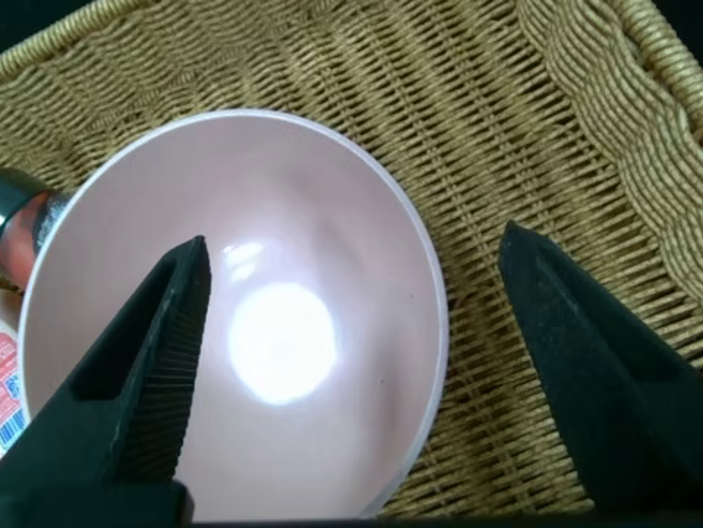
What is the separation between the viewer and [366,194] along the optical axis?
0.548ft

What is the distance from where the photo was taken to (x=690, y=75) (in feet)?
0.496

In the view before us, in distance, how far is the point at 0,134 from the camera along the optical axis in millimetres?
232

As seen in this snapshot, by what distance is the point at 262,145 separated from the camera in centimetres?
17.9

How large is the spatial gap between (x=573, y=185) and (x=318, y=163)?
113 millimetres

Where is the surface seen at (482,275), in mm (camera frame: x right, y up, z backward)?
(56, -5, -209)

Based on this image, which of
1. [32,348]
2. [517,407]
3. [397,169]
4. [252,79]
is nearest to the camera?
[32,348]

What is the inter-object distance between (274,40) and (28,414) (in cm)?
20.4

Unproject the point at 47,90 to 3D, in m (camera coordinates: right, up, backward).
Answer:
(-0.150, 0.086, -0.221)

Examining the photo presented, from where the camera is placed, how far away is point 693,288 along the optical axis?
0.605ft

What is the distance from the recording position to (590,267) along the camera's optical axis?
201mm

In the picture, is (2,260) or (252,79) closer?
(2,260)

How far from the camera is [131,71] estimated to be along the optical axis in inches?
9.03

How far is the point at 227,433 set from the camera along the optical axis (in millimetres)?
213

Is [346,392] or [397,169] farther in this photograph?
[397,169]

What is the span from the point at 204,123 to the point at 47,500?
0.450 ft

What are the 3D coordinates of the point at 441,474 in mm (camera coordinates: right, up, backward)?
(36, -85, -195)

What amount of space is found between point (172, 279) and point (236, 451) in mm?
128

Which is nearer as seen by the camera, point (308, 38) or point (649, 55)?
point (649, 55)

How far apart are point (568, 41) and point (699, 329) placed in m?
0.122

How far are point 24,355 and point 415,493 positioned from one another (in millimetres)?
158

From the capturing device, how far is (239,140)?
0.585ft

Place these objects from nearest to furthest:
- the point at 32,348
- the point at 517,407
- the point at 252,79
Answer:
the point at 32,348 → the point at 517,407 → the point at 252,79
